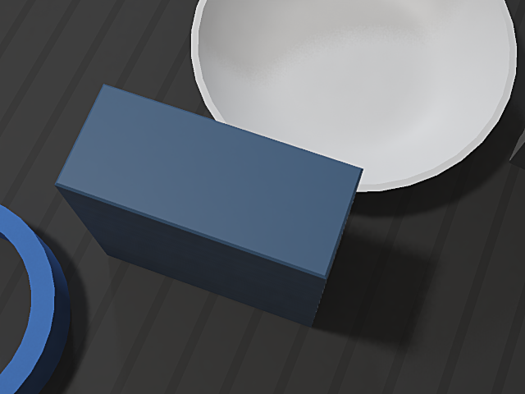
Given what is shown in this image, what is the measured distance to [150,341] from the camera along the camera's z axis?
29.9 centimetres

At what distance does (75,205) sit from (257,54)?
0.414 feet

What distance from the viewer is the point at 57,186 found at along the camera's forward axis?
0.234m

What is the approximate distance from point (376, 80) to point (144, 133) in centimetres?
13.4

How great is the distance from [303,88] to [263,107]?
0.021m

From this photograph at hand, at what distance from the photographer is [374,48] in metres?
0.340

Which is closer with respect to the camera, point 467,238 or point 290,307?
point 290,307

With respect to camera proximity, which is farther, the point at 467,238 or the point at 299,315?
the point at 467,238

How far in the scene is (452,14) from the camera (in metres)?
0.336

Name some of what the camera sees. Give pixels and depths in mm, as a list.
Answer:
- box (209, 203): 230 mm

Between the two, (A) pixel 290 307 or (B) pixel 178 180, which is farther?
(A) pixel 290 307

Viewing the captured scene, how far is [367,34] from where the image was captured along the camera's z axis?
0.342 meters

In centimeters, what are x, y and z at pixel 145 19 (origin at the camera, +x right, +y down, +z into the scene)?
(-5.5, -8.4, 35.0)

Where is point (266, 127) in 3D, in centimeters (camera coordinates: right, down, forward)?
(0.2, -3.0, 32.0)

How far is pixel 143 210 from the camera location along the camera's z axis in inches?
9.03

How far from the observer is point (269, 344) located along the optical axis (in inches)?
11.74

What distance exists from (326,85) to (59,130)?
121 millimetres

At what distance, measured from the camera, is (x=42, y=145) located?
1.078ft
